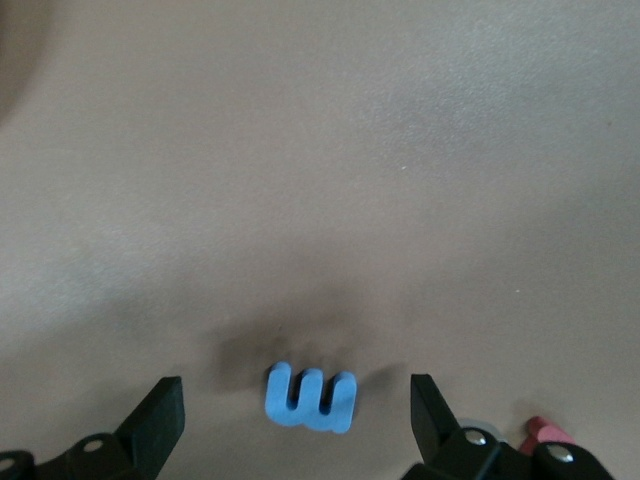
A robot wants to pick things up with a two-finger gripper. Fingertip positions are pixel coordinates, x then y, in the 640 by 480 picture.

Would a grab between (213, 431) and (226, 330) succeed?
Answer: No

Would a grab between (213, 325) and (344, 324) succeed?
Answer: No

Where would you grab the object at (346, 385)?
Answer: [[303, 444], [317, 343]]

